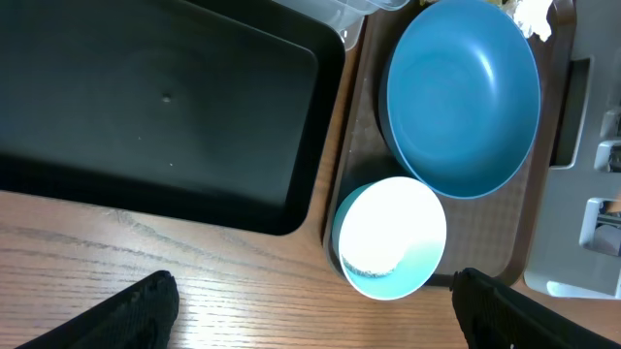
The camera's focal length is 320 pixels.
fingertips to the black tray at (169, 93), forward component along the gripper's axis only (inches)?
7.8 in

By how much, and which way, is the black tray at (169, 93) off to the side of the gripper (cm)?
12.1 cm left

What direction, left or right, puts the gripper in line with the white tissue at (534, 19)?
Right

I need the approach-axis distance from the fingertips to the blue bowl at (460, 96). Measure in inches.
11.7 in

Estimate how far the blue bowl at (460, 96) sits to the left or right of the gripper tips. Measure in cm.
17.1 cm right

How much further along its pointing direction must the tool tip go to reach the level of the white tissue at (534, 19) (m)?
0.336 m

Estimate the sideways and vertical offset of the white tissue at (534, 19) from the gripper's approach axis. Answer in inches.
10.1 in right; 2.9 in up

